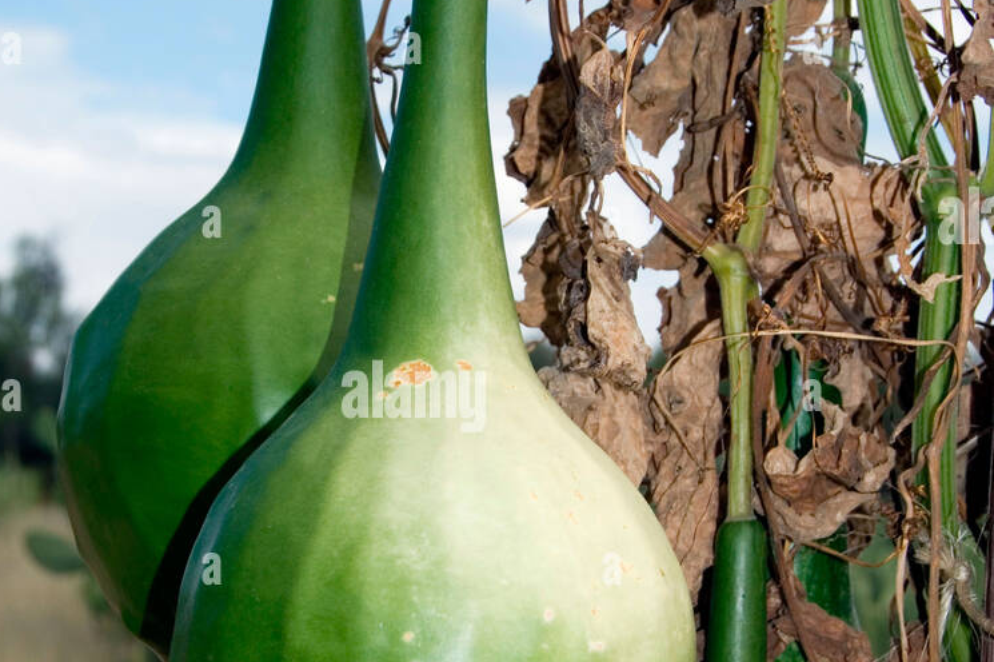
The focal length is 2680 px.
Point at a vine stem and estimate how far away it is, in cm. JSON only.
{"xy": [738, 370], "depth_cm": 82.2}
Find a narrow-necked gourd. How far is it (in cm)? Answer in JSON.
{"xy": [431, 577], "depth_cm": 69.4}
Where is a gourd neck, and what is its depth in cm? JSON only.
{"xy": [442, 124], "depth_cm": 74.6}
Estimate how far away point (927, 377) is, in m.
0.851
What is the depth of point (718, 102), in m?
0.893
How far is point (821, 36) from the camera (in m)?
0.923
